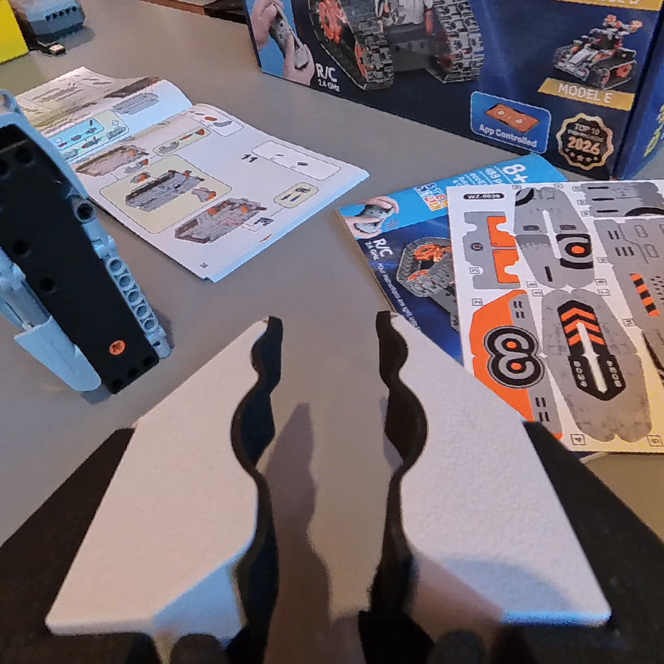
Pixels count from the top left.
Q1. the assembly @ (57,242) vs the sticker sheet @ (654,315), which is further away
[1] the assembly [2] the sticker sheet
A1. 2

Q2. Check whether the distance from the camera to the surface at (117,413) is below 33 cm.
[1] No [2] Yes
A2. 2

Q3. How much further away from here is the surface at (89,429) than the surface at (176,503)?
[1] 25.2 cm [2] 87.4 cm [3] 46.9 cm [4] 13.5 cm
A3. 4

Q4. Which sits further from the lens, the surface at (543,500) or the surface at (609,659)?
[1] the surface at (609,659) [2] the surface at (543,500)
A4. 2

